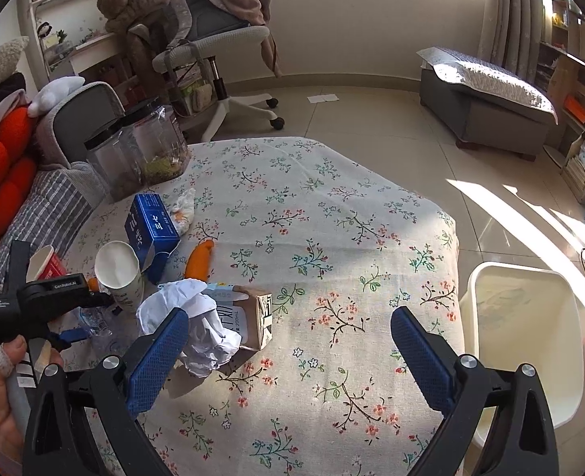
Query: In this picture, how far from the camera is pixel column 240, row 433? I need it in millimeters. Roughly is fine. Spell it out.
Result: One hundred sixty-seven millimetres
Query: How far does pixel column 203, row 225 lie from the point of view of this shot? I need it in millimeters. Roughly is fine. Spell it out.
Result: Three hundred forty-three millimetres
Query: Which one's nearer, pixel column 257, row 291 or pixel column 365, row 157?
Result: Pixel column 257, row 291
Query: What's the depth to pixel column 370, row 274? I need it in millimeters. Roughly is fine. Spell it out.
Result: Two hundred forty-nine millimetres
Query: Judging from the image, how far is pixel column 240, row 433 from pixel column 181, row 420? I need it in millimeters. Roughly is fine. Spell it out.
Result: Sixty-three millimetres
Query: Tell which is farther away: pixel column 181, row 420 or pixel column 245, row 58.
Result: Pixel column 245, row 58
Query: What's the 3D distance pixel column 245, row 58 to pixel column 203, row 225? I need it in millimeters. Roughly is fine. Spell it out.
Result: One thousand six hundred eighty-four millimetres
